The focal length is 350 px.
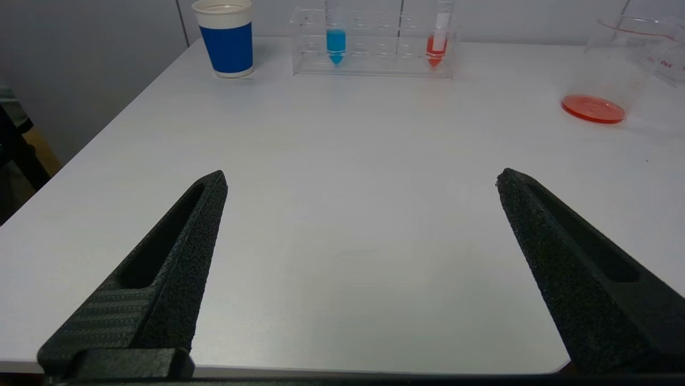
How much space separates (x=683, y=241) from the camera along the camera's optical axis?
0.280 meters

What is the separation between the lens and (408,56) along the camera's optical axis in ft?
1.703

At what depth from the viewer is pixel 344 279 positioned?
0.251 metres

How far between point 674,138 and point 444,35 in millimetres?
303

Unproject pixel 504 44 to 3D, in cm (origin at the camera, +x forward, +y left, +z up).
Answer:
(63.7, -30.7, 27.0)

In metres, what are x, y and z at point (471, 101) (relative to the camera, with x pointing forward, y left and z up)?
(0.463, -0.178, 0.120)

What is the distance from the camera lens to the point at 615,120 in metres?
0.416

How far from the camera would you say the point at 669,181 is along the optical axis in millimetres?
339

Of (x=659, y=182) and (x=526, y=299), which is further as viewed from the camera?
(x=659, y=182)

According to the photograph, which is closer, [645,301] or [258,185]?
[645,301]

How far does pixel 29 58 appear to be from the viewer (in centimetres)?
72.9

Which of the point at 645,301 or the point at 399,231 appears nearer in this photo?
the point at 645,301

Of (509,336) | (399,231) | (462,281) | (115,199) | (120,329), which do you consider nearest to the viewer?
(120,329)

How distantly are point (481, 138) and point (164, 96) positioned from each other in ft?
1.352

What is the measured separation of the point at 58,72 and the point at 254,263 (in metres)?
0.802

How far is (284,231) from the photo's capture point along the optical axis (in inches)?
11.20

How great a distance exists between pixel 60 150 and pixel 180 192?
837 millimetres

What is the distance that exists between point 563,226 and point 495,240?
0.201 metres

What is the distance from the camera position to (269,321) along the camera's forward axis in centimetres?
22.6

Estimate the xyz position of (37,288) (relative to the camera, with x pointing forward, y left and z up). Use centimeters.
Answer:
(24.3, 21.4, -7.0)

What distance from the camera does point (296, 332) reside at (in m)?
0.221

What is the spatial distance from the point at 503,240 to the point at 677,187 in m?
0.205

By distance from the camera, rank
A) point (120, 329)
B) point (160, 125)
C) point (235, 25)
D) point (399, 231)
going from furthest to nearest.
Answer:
point (235, 25), point (160, 125), point (399, 231), point (120, 329)
